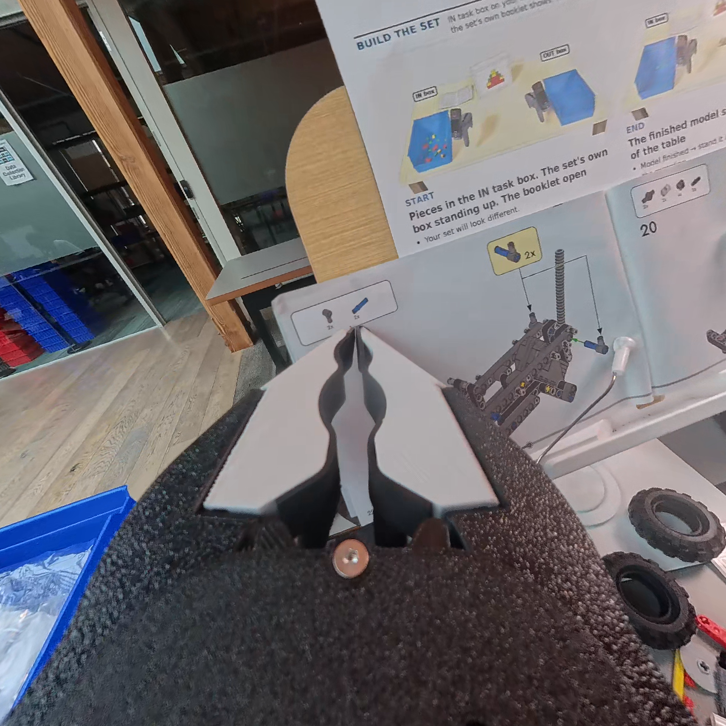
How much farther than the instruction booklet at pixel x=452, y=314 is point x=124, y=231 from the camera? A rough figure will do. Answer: 3.3 m
